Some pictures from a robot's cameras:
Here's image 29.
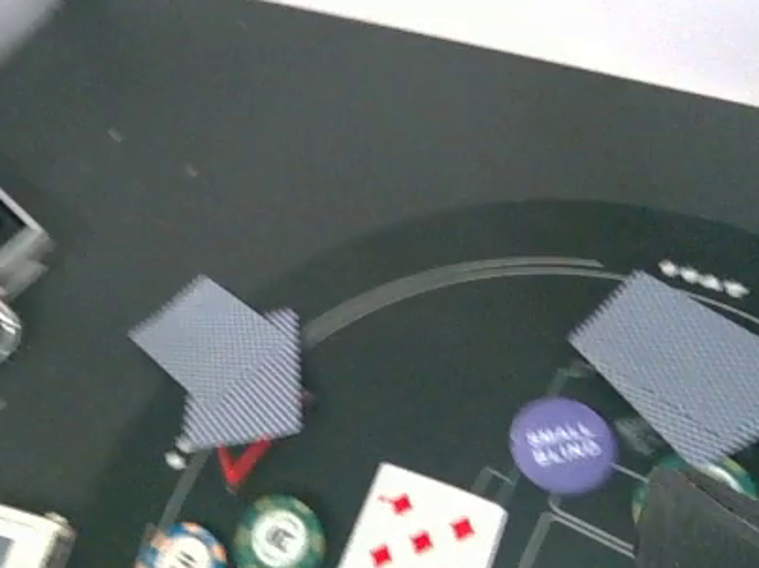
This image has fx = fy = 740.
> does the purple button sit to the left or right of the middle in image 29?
Right
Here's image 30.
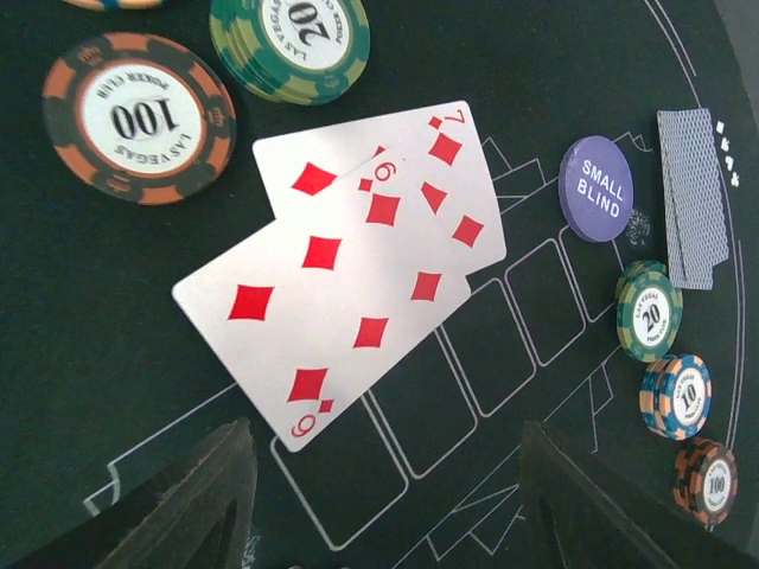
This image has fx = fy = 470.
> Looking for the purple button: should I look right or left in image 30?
Right
